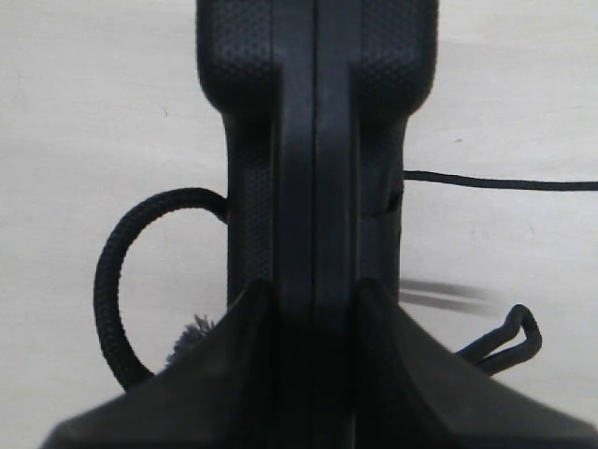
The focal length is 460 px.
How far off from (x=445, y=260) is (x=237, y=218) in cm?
22.0

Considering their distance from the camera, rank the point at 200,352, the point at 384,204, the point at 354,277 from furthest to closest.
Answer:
the point at 384,204, the point at 354,277, the point at 200,352

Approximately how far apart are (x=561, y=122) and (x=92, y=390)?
1.241 feet

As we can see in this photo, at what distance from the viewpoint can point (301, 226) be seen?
0.106 m

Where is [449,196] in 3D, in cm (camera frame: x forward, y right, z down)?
(31.3, 10.3, -0.6)

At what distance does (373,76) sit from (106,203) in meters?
0.279

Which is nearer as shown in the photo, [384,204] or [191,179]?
[384,204]

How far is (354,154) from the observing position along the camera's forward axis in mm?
108

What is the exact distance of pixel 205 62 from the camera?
0.110 m

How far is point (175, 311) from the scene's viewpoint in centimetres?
33.5

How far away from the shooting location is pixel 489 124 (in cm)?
30.9

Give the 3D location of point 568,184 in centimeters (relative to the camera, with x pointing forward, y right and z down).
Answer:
(30.5, 17.8, -1.4)

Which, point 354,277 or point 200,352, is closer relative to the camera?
point 200,352

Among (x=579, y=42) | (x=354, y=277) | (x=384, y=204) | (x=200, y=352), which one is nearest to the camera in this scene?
(x=200, y=352)

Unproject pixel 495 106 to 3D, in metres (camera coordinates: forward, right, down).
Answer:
(0.308, 0.131, -0.066)

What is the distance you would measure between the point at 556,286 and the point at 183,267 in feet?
0.839

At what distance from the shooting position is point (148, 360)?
1.110 ft

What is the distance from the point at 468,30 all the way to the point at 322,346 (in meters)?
0.273

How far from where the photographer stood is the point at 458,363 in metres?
0.076

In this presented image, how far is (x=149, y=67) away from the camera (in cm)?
33.1

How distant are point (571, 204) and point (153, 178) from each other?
0.286 m

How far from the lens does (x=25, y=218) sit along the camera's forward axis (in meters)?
0.345
